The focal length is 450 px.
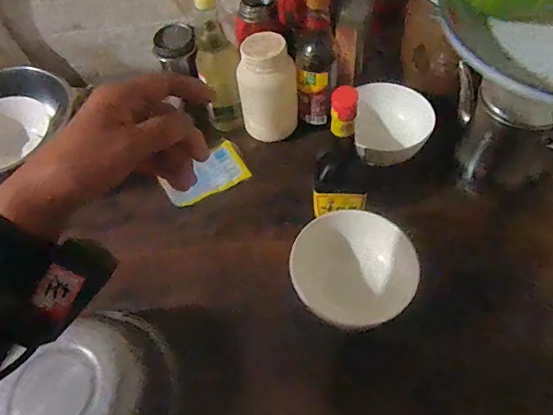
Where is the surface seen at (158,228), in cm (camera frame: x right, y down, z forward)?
(-16.8, 2.7, 63.2)

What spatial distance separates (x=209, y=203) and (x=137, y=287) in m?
0.152

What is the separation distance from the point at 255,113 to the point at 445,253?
325mm

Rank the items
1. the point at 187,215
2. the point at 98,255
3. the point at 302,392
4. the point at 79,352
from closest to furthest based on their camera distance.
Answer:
the point at 98,255, the point at 79,352, the point at 302,392, the point at 187,215

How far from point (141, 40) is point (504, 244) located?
61.6 centimetres

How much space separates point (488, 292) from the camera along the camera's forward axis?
556mm

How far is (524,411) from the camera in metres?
0.506

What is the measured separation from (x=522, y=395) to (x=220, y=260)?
373 mm

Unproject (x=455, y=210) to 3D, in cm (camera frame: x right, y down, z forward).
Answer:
(23.1, 0.1, 59.0)

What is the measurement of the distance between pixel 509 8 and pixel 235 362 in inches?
17.44

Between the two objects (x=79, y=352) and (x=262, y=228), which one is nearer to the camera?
(x=79, y=352)

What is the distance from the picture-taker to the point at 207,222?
25.14 inches

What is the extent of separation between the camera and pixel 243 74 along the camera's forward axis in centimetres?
61.8

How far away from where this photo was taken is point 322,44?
1.965 feet

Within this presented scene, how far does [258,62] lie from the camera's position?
0.585 m

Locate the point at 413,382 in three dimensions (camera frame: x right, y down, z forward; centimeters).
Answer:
(15.2, 19.2, 53.1)

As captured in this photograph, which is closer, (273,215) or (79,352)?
(79,352)

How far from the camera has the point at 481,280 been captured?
56.0cm

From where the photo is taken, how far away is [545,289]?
54.2cm

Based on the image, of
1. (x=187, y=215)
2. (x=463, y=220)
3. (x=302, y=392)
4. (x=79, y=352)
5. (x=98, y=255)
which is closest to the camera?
(x=98, y=255)

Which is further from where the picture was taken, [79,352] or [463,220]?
[463,220]

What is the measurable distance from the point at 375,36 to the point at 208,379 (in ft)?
1.828

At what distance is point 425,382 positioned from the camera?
53.1cm
